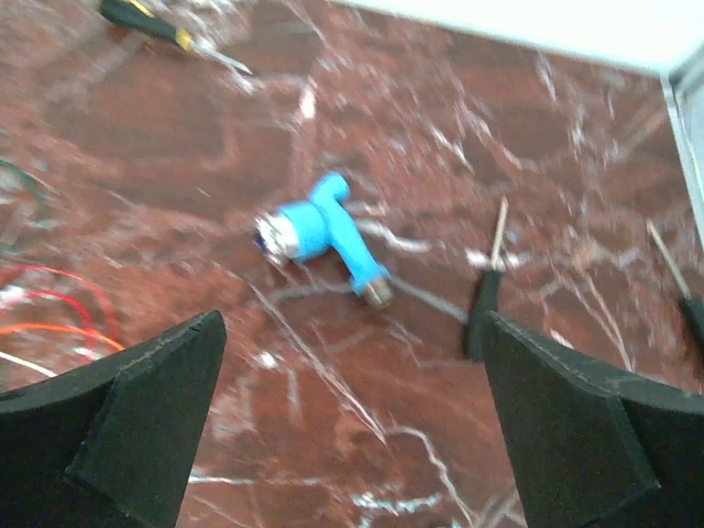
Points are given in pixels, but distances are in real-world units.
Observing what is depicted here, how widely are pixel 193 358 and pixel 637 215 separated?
40.4 cm

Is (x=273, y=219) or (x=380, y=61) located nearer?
(x=273, y=219)

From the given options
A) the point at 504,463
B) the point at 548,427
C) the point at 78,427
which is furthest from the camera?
the point at 504,463

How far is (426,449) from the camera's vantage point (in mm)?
271

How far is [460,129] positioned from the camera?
1.291 feet

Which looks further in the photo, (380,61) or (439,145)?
(380,61)

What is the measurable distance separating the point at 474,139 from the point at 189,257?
0.265 metres

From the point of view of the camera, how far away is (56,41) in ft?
1.200

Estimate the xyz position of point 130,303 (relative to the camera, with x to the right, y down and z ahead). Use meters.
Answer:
(-0.148, 0.024, 0.284)

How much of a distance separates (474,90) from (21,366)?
425 millimetres

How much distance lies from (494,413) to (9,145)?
1.308ft

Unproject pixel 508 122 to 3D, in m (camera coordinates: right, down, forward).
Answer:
(0.146, -0.137, 0.407)

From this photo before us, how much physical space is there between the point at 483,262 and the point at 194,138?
25.1cm

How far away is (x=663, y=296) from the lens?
349 mm

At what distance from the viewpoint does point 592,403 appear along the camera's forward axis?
7.7 centimetres

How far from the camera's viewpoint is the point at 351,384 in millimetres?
282

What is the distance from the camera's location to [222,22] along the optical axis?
405 millimetres

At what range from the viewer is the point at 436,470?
0.267 meters

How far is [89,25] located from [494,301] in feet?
1.369

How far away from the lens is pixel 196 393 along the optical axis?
0.401ft

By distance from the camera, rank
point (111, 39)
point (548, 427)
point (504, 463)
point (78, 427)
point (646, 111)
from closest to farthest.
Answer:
point (78, 427) → point (548, 427) → point (504, 463) → point (111, 39) → point (646, 111)

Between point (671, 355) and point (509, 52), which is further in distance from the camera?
point (509, 52)

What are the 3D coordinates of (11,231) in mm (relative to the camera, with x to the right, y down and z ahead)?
(-234, -24, 292)
